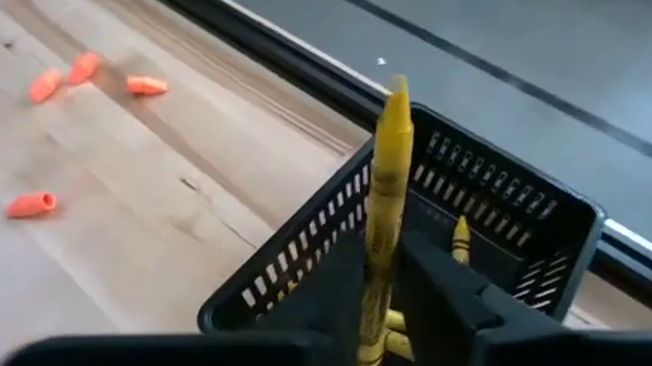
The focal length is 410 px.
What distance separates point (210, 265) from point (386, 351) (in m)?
0.10

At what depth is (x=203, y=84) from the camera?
0.985 feet

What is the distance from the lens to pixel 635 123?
1535mm

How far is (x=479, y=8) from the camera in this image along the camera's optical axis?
194.7cm

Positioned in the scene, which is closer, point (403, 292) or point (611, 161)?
point (403, 292)

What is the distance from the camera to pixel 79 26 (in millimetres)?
332

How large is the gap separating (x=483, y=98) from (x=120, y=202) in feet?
5.14

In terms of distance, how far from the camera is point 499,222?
8.64 inches

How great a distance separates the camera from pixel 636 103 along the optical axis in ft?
5.26

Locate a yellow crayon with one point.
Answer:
[389,167]

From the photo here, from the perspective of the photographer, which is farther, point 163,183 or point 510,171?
point 163,183

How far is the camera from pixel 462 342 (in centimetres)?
6.2

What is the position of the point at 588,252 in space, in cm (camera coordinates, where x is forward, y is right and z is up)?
(17.6, 11.8, -3.1)

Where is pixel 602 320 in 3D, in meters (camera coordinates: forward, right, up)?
(0.208, 0.147, -0.073)

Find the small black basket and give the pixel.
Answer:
[439, 248]

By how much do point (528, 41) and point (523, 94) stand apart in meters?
0.38

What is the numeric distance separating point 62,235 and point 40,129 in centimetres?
8.6

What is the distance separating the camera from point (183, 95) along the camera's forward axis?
0.960 ft

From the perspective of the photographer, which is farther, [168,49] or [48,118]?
[168,49]
